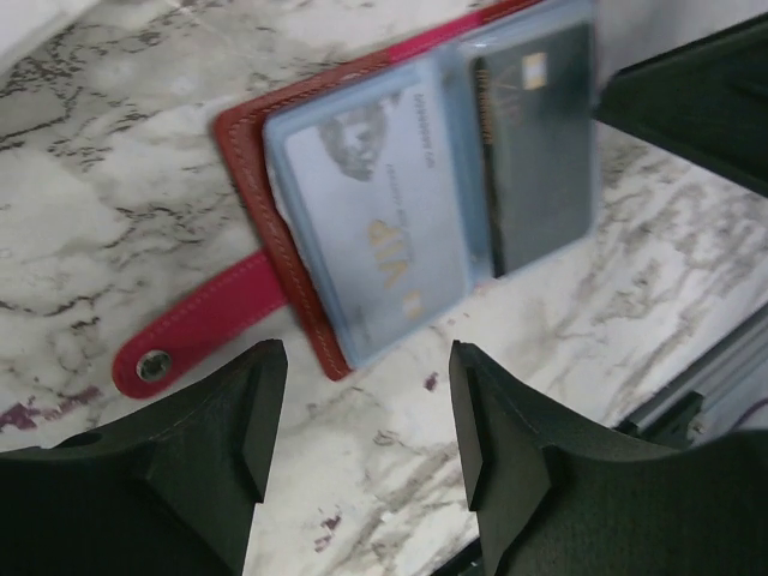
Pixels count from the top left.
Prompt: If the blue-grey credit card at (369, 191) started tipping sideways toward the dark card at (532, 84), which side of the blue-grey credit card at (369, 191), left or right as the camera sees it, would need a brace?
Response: right

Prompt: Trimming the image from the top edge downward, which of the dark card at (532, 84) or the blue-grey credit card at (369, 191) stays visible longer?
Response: the blue-grey credit card

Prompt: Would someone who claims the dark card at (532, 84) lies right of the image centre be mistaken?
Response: no

